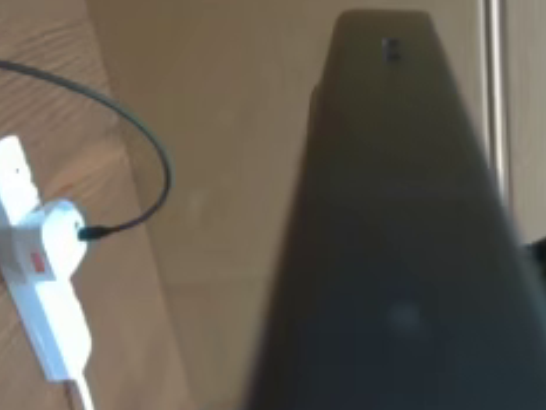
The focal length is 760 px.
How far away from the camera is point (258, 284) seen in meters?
0.995

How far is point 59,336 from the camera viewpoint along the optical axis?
0.632 meters

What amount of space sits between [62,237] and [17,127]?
12.9cm

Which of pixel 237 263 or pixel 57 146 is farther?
pixel 237 263

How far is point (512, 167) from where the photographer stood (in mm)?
907

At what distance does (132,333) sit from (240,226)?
196 millimetres

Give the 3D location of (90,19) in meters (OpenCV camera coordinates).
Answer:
(-0.202, -0.203, 0.884)

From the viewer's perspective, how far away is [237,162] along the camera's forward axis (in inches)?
36.84

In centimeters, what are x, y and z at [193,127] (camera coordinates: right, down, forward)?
(-9.3, -8.9, 92.5)

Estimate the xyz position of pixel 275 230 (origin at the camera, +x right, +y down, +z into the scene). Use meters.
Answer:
(0.004, 0.034, 0.964)

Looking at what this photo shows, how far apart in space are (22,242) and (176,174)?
0.382m

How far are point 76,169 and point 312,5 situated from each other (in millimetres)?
314

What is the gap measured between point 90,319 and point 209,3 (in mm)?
373

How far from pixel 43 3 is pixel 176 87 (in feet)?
0.634

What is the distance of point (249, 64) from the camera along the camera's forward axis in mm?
893

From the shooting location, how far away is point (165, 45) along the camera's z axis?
89.6cm

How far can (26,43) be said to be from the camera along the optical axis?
0.710m

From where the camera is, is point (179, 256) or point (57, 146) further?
point (179, 256)

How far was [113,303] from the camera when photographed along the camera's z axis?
82.3 cm

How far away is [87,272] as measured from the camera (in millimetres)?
763
